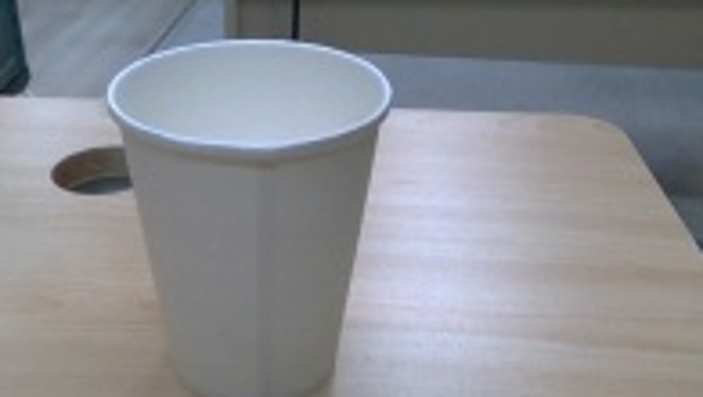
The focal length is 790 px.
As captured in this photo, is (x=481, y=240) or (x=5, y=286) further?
(x=481, y=240)

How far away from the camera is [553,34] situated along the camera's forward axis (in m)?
1.498

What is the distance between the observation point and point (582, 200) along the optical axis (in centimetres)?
35.3

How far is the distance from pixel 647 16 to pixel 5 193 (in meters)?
1.363

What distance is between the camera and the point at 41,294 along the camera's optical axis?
26.9cm

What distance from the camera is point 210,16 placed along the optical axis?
2.858 m

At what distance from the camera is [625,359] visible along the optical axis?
0.854ft

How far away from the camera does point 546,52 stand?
4.967 feet

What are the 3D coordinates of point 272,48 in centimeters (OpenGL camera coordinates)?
(-2.4, 4.5, -23.7)

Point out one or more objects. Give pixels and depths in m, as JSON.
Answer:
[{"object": "cup", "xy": [261, 236], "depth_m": 0.190}]

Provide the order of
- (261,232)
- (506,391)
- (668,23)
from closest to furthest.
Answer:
(261,232)
(506,391)
(668,23)

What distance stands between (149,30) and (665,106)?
5.329 ft

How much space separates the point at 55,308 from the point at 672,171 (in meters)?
1.819

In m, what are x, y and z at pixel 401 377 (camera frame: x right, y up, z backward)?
(0.015, -0.056, -0.244)

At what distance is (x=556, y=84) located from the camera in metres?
2.338

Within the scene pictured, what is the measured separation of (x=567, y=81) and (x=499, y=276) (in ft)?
7.109

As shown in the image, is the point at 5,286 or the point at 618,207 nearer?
the point at 5,286

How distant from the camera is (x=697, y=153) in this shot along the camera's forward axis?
197.7cm
